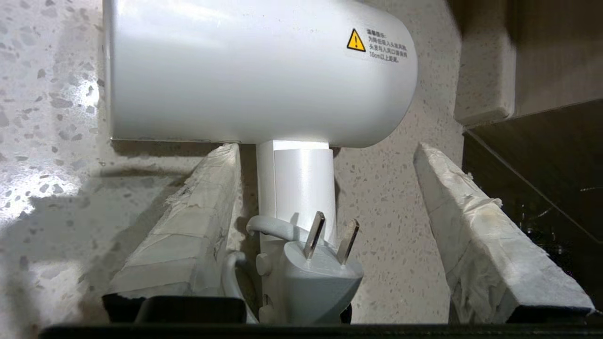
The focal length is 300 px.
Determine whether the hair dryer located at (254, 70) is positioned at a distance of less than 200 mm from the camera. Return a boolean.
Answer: true
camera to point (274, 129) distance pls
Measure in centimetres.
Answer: 10.8
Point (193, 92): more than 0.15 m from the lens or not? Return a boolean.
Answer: false
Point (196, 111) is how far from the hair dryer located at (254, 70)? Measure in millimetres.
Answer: 22
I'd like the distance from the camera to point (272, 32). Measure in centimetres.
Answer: 9.0
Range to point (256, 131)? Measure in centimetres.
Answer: 10.8
